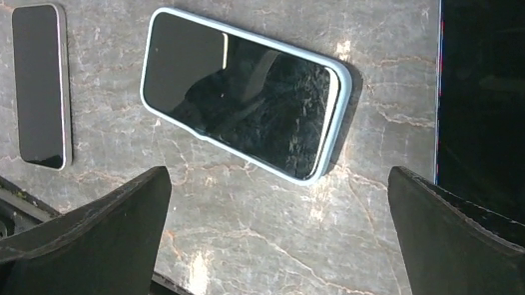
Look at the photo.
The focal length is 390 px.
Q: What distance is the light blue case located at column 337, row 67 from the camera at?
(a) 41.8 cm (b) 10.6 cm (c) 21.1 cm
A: c
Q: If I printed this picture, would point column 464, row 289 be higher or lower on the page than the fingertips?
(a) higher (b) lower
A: b
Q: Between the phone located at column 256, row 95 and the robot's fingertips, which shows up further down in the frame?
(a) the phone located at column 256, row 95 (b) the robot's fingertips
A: b
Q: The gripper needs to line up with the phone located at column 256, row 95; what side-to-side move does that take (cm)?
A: 1.4 cm to the left
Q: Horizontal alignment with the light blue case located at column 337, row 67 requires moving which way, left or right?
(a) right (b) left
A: a
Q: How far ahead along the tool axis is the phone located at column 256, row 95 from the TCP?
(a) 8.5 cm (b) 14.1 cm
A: a
